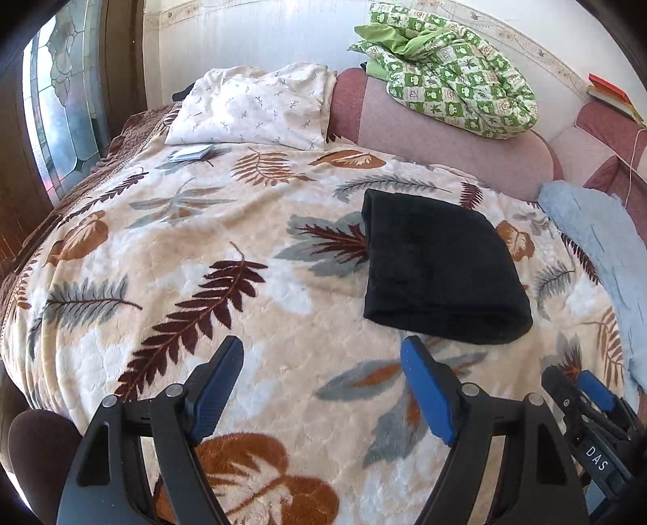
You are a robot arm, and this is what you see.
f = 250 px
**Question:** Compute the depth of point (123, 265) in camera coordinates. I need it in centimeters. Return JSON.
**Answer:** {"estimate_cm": 21.0}

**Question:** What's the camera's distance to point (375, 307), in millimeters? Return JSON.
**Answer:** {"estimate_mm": 211}

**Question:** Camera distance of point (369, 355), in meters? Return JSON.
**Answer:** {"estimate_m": 0.199}

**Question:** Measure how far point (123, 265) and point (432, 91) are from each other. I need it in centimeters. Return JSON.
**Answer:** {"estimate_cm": 65.4}

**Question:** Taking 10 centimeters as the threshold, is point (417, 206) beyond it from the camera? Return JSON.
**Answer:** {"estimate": true}

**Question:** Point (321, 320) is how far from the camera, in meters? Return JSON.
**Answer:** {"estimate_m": 0.216}

